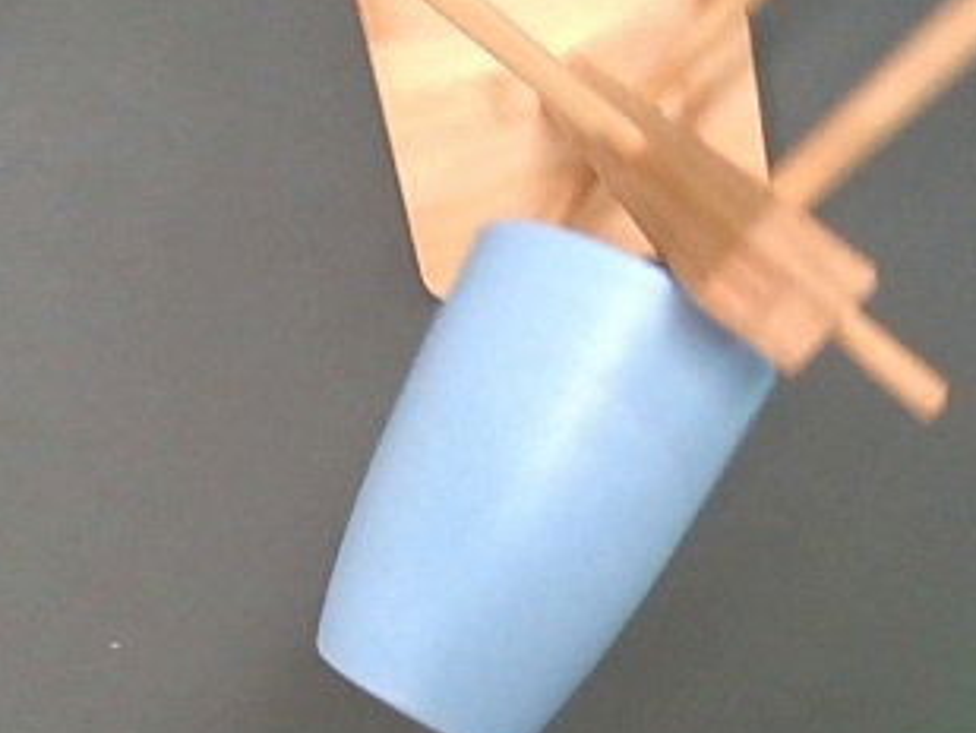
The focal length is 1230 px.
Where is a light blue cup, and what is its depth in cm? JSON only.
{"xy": [573, 412], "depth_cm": 25.2}
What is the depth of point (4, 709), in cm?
67.7
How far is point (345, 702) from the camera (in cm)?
66.2
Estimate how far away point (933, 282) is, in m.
0.56
